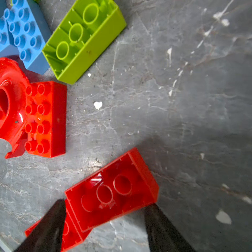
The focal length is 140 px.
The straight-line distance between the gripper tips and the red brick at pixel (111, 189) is 0.4 inches.
